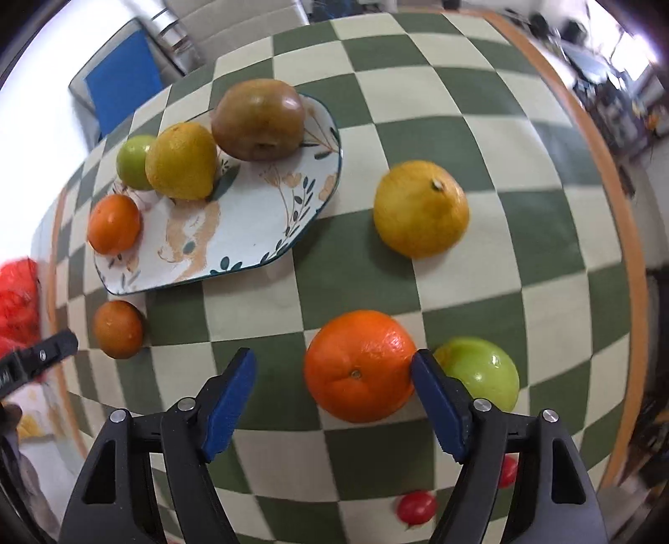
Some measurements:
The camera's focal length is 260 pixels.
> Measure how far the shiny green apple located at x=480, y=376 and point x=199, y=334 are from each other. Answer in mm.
I'd say 199 millimetres.
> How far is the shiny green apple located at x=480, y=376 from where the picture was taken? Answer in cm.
Around 10.8 centimetres.
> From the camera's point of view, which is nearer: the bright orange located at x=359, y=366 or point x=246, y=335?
The bright orange located at x=359, y=366 is closer.
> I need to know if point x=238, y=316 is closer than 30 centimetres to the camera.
yes
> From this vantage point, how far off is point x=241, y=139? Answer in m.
I'd say 0.136 metres.
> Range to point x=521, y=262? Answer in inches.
Its depth is about 5.9 inches.
